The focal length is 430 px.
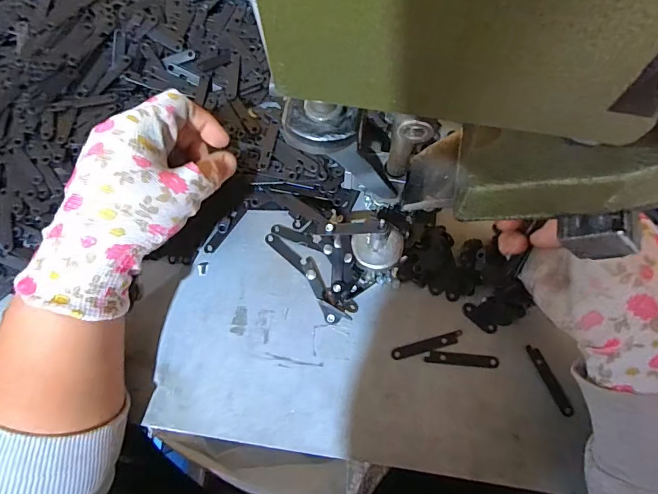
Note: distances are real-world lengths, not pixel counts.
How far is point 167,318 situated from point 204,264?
48 mm

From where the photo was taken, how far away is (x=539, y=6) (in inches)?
2.97

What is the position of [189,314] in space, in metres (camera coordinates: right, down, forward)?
(-0.104, 0.051, 0.329)

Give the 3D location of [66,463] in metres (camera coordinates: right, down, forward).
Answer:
(-0.151, 0.125, 0.257)

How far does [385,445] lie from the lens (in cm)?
29.4

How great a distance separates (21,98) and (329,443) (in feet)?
1.189

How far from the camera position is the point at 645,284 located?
0.217 meters

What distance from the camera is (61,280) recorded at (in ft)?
0.788

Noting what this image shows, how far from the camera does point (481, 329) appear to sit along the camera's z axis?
31.9 centimetres

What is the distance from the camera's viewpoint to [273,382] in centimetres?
31.2

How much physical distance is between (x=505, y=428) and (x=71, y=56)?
1.476 ft

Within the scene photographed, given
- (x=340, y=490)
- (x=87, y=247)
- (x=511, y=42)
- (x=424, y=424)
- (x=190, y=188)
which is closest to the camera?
(x=511, y=42)

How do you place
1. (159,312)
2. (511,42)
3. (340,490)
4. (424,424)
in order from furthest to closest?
1. (340,490)
2. (159,312)
3. (424,424)
4. (511,42)

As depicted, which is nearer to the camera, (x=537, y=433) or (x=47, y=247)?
(x=47, y=247)

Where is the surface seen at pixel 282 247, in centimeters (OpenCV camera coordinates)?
(-3.6, 0.1, 34.4)

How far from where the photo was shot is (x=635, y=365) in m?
0.228

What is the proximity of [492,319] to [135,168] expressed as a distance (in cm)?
26.4

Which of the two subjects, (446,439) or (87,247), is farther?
(446,439)

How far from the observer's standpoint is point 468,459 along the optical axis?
28.8 cm

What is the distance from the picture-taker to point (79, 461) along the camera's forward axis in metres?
0.262

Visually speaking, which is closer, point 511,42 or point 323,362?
point 511,42

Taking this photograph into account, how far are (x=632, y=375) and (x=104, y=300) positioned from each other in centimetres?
30.0

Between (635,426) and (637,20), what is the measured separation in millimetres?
239
